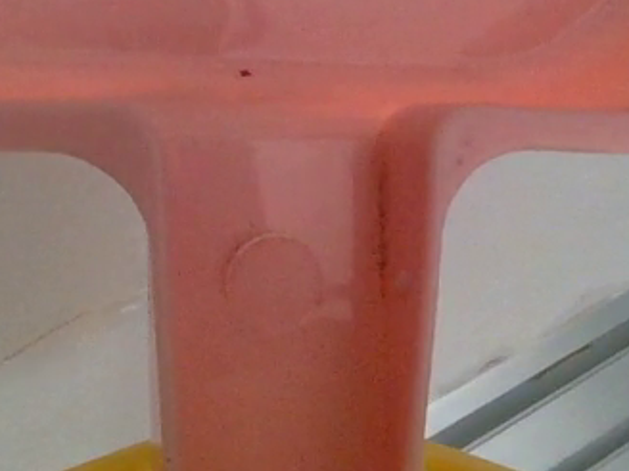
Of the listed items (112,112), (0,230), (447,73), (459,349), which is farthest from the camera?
(459,349)

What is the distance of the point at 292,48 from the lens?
0.096 m

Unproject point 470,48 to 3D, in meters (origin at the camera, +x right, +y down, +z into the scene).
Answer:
(0.021, -0.025, 0.101)

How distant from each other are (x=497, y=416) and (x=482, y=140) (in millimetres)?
142

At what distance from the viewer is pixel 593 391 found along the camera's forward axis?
20.5cm

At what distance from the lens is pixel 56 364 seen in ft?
0.448

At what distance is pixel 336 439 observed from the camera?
7.2cm

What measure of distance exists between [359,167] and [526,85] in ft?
0.139

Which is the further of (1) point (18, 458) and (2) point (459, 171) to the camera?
(1) point (18, 458)

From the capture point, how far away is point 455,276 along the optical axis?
0.575 feet

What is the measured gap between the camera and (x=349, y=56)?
0.098 m

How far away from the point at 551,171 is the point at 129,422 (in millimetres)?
111

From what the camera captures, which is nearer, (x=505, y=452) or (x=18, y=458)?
(x=18, y=458)

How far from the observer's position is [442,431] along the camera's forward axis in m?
0.185

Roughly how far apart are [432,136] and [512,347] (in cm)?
13.7

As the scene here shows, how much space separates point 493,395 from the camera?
0.623 feet

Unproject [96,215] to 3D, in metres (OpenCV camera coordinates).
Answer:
(-0.039, -0.004, 0.133)

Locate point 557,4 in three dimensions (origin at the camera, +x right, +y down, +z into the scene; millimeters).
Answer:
(33, -32, 103)

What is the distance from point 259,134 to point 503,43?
5.1cm

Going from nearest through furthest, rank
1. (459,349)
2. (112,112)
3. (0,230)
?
(112,112) < (0,230) < (459,349)

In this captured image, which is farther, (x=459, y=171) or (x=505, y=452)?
(x=505, y=452)

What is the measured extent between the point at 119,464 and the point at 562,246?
5.32 inches

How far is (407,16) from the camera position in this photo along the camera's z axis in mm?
99
